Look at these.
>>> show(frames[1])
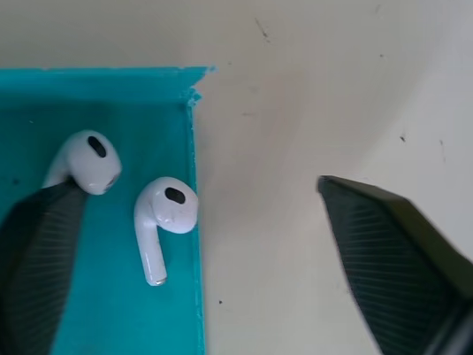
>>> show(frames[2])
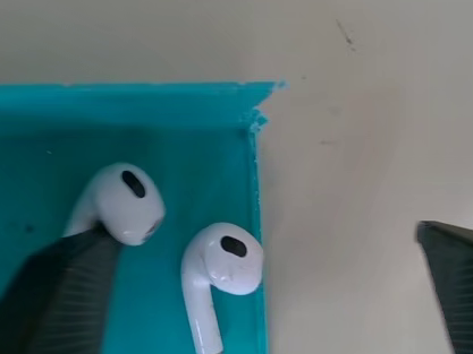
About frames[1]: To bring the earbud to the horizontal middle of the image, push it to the right.
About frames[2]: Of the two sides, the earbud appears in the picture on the left.
